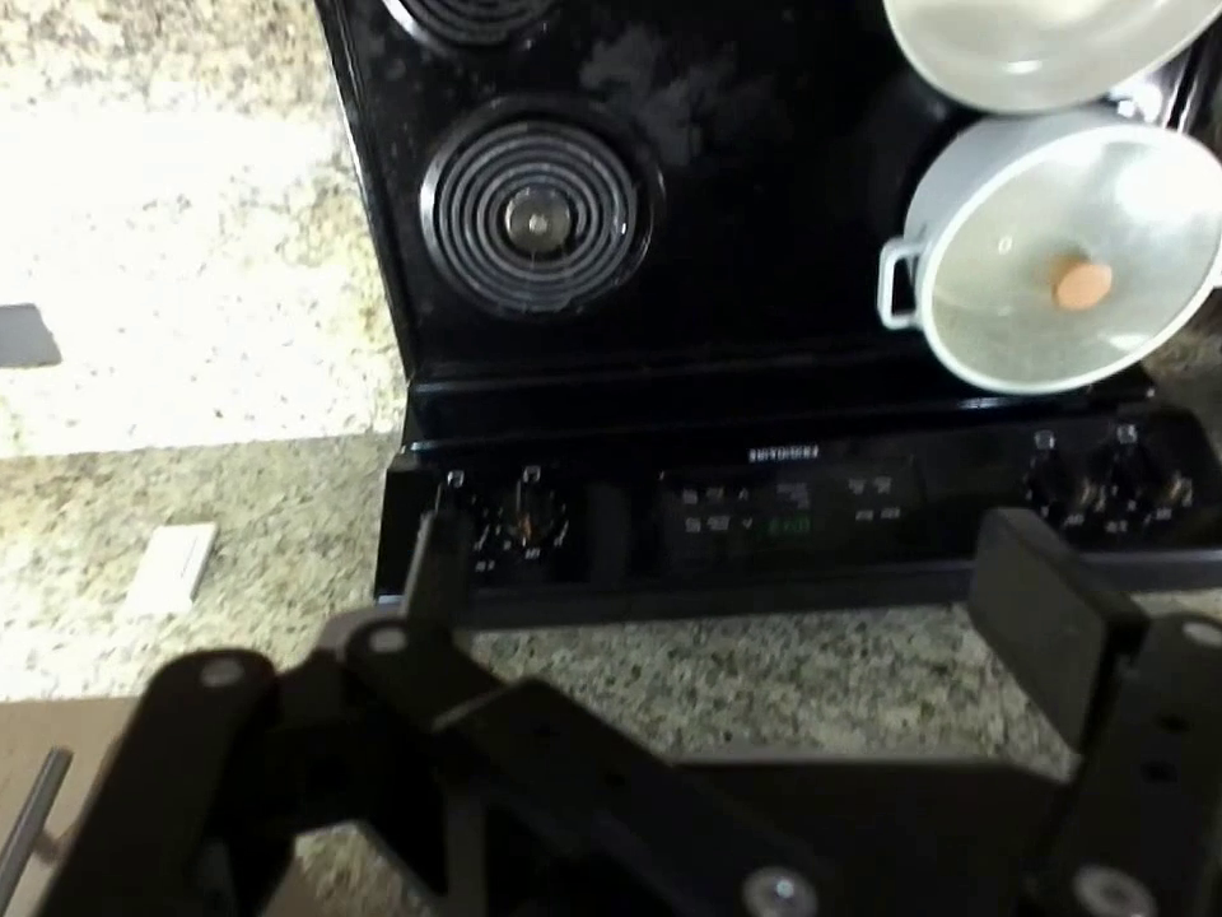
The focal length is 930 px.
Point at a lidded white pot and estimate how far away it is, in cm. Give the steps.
Position in the image: (1058, 254)
Endpoints: (938, 157), (1175, 331)
Span in pixels = √((1175 − 938)² + (331 − 157)²) = 294 px
Actual span ≈ 24.1 cm
Distance from the camera = focal length × actual span / span in pixels = 930 × 24.1 / 294 = 76.2 cm
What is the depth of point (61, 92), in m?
0.851
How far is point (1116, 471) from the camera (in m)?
0.876
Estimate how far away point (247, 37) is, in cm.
82.1
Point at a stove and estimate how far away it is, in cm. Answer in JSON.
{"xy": [730, 292], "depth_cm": 93.9}
